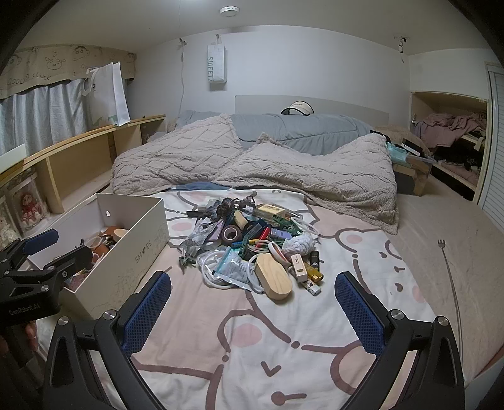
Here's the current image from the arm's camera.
Q: How wide must the gripper open to fit around the oval wooden box at (x=272, y=279)? Reply in plain English.
A: Side to side, the width of the oval wooden box at (x=272, y=279) is about 0.047 meters.
Q: If you stretched a string from the oval wooden box at (x=272, y=279) straight to the grey duvet at (x=299, y=129), how long would it be? Reply in plain English.
A: distance from the oval wooden box at (x=272, y=279) to the grey duvet at (x=299, y=129) is roughly 0.822 meters
